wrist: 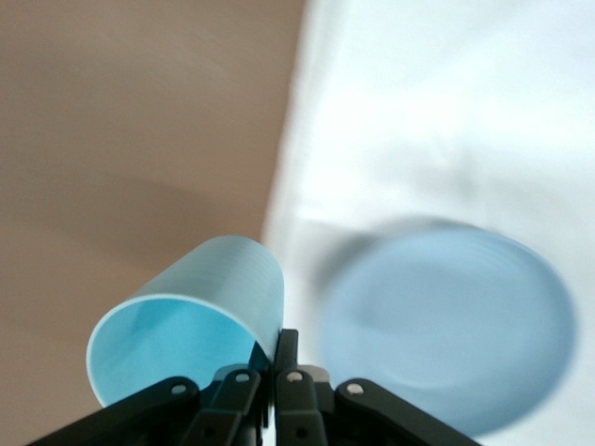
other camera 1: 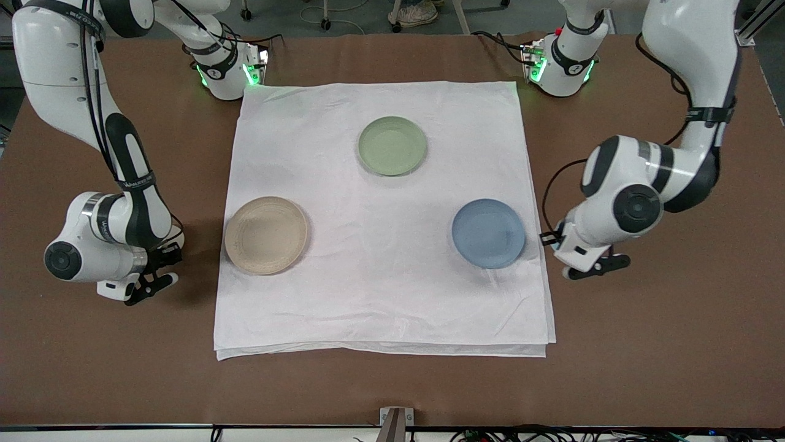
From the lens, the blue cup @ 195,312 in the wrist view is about 0.20 m away.
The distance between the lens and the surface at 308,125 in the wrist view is 0.27 m.
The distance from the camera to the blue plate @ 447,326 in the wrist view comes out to 0.30 m.
